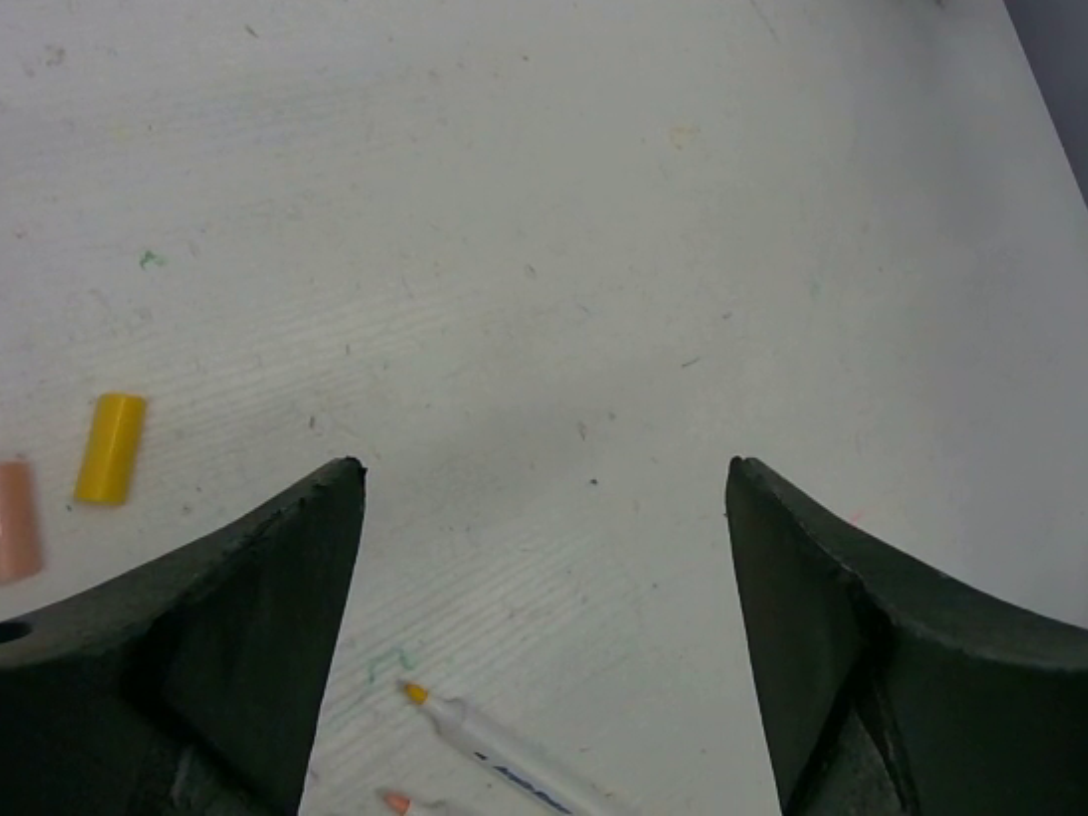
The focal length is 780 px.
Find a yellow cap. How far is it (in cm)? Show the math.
Pixel: (120, 412)
Edge pixels: (98, 503), (125, 394)
Apparent span = √((125 − 98)² + (503 − 394)²) = 112 px
Physical span ≈ 3.0 cm
Distance from the camera = focal length × physical span / apparent span = 780 × 3.0 / 112 = 20.9 cm
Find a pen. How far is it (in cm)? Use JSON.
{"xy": [464, 727], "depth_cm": 25.6}
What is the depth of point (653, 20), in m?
0.368
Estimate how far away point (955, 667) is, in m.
0.062
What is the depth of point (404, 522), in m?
0.259
